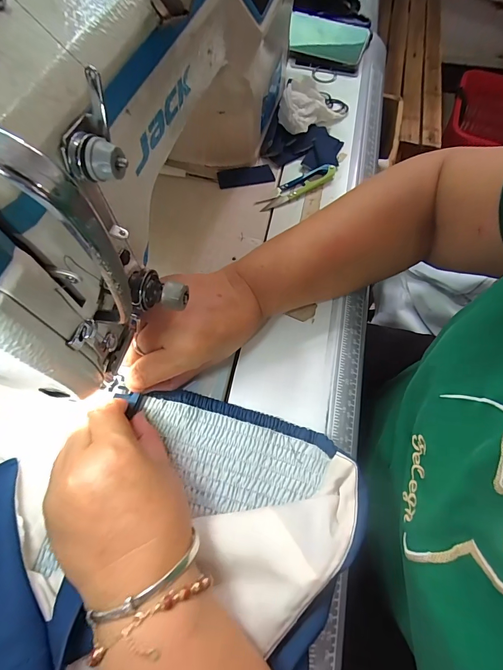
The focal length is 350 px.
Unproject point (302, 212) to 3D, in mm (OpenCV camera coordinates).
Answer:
(59, -139, 385)

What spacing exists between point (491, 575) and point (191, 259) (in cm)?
32.9

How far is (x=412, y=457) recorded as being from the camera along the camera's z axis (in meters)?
0.247

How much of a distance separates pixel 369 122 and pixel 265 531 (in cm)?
49.4

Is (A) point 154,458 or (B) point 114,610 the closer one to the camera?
(B) point 114,610

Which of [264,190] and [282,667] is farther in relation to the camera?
[264,190]

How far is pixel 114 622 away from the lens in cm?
19.1

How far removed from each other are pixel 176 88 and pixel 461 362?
9.56 inches

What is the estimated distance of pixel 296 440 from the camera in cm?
28.2

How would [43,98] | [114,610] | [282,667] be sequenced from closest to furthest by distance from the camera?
[43,98] < [114,610] < [282,667]

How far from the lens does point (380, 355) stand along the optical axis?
47.2cm

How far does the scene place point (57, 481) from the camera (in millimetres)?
210

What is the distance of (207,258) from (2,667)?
0.310 m

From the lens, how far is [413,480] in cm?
23.9

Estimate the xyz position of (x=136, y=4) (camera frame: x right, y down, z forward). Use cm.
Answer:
(-4.9, -14.2, 14.8)

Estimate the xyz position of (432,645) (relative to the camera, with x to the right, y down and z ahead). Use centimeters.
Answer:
(10.0, 16.9, 19.0)

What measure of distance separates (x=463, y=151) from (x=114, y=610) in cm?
40.5

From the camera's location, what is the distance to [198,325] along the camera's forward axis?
0.840 ft

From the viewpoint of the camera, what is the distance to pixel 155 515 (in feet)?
0.688

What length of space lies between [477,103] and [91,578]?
65.27 inches

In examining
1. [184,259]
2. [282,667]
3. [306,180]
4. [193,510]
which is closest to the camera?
[282,667]

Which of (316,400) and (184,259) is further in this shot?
(184,259)

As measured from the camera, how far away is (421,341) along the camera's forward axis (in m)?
0.480
